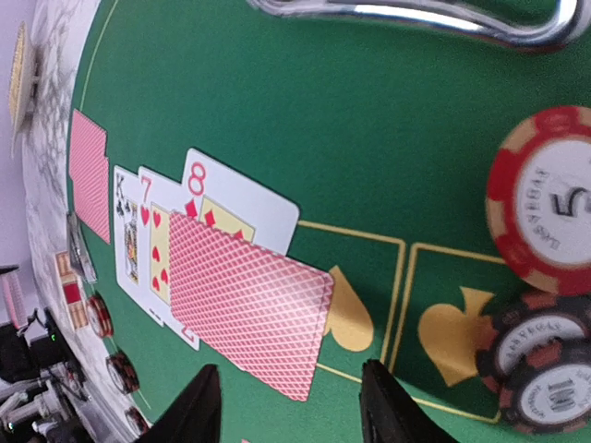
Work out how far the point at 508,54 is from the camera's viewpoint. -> 6.1 centimeters.
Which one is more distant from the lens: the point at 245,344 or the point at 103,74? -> The point at 103,74.
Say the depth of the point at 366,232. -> 9.4 centimeters.
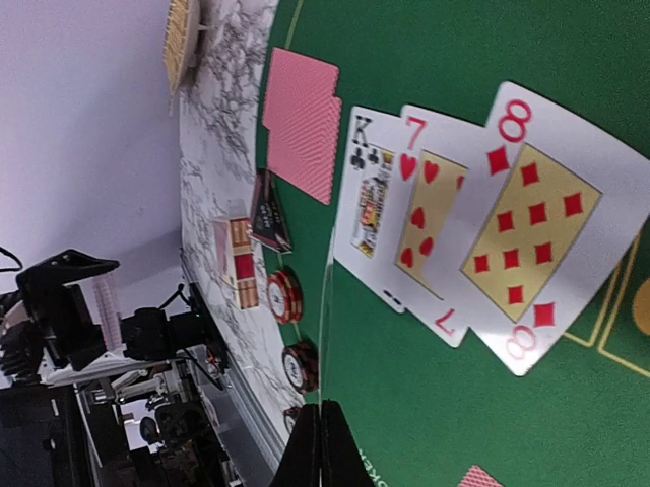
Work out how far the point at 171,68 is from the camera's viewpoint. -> 49.7 centimeters.
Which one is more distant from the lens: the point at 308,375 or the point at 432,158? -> The point at 308,375.
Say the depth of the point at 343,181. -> 18.8 centimeters.
